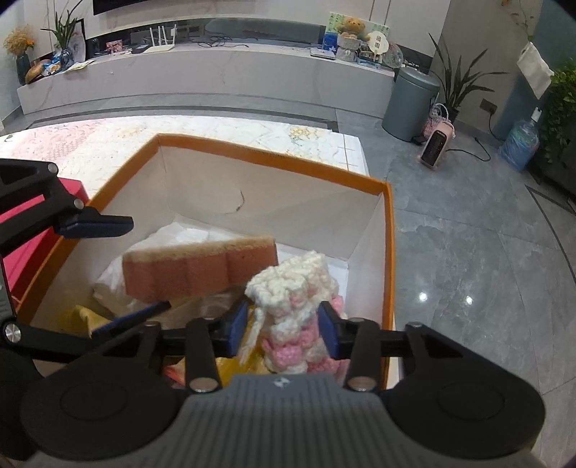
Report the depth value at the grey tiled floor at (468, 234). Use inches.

approx. 36.8 inches

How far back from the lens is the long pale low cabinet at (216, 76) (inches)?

approx. 52.4 inches

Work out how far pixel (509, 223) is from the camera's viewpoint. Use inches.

approx. 40.5 inches

